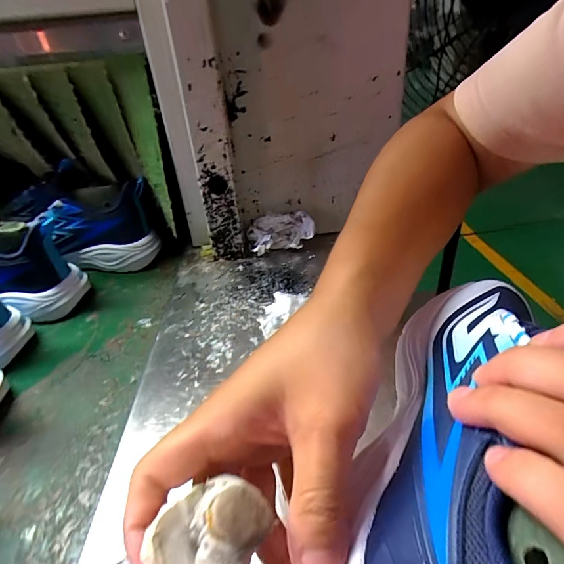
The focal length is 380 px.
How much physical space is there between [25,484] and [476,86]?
44.7cm

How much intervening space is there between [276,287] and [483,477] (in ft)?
0.97

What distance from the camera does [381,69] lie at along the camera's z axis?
16.08 inches

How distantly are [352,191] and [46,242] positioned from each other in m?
0.36

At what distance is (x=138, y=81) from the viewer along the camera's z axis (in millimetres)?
401

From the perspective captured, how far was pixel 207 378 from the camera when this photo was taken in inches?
12.29

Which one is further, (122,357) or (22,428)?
(122,357)

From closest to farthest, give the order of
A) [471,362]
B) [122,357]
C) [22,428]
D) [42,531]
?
[471,362], [42,531], [22,428], [122,357]

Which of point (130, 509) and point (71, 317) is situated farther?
point (71, 317)

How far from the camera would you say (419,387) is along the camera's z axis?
8.29 inches

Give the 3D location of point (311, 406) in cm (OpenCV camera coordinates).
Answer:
(1.2, 4.9, 14.9)

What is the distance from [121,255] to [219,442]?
16.26 inches

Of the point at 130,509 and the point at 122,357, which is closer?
the point at 130,509

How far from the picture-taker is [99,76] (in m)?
0.40

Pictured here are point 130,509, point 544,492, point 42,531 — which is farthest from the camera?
point 42,531

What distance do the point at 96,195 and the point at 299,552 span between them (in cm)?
48.4

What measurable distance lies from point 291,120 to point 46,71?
257 millimetres

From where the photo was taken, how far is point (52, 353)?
0.40 meters

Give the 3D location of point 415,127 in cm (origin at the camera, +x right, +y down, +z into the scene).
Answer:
(10.6, -12.3, 30.1)

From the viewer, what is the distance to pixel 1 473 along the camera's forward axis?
0.957 ft

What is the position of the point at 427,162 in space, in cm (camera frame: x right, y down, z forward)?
(10.3, -8.4, 26.7)

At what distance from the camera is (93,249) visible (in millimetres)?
512

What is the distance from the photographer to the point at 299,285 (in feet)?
1.36
